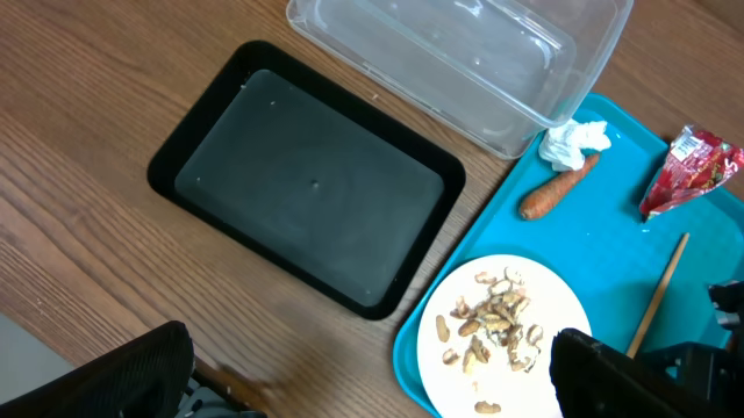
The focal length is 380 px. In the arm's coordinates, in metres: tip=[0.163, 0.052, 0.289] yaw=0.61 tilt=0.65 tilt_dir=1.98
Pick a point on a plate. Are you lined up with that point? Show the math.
Plate: at (517, 389)
Going straight down, the gripper lands at: (328, 295)
Gap right in the image ≈ 0.194 m
Gap up in the image ≈ -0.094 m
Image right, in the arm's axes = (cos(yaw), sin(yaw)) = (cos(0.61), sin(0.61)) = (0.820, 0.573)
Image up, in the arm's axes = (-sin(yaw), cos(yaw)) = (-0.573, 0.820)
Move = gap right * image right + gap up * image up = 0.194 * (0.820, 0.573) + (-0.094) * (-0.573, 0.820) = (0.213, 0.034) m
Target = tip + move = (0.163, 0.052) + (0.213, 0.034) = (0.376, 0.086) m
Distance to move = sqrt(0.213^2 + 0.034^2) = 0.216 m
Lined up (within 0.02 m)? 0.216 >= 0.02, so no
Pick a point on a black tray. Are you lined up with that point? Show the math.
Black tray: at (285, 161)
Going straight down, the gripper lands at: (328, 295)
Gap right in the image ≈ -0.049 m
Gap up in the image ≈ 0.138 m
Image right, in the arm's axes = (cos(yaw), sin(yaw)) = (cos(0.61), sin(0.61)) = (0.820, 0.573)
Image up, in the arm's axes = (-sin(yaw), cos(yaw)) = (-0.573, 0.820)
Move = gap right * image right + gap up * image up = -0.049 * (0.820, 0.573) + 0.138 * (-0.573, 0.820) = (-0.119, 0.085) m
Target = tip + move = (0.163, 0.052) + (-0.119, 0.085) = (0.044, 0.137) m
Distance to move = sqrt((-0.119)^2 + 0.085^2) = 0.146 m
Lined up (within 0.02 m)? 0.146 >= 0.02, so no
